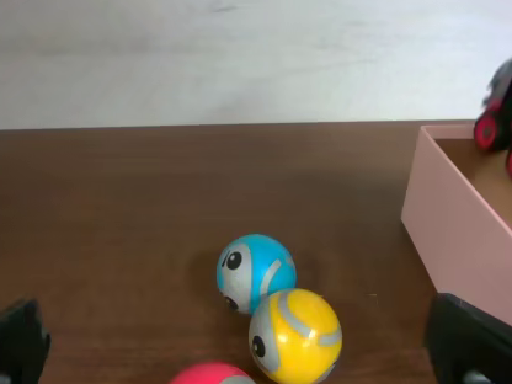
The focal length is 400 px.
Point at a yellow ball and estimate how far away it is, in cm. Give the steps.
Location: (294, 324)
Opposite edges: (249, 338), (341, 338)
Span in the image = 341 - 249 = 92 px
True span: about 5.5 cm
Distance from the camera = focal length * true span / span in the image = 400 * 5.5 / 92 = 23.9 cm
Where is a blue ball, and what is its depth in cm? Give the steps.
Location: (256, 268)
Opposite edges: (221, 290), (287, 250)
Span in the image = sqrt((287 - 221)^2 + (290 - 250)^2) = 77 px
True span: about 5.6 cm
Distance from the camera = focal length * true span / span in the image = 400 * 5.6 / 77 = 29.1 cm
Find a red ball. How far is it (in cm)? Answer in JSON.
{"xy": [212, 378], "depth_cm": 20.3}
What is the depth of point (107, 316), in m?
0.31
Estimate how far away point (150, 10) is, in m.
0.55
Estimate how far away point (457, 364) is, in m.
0.08
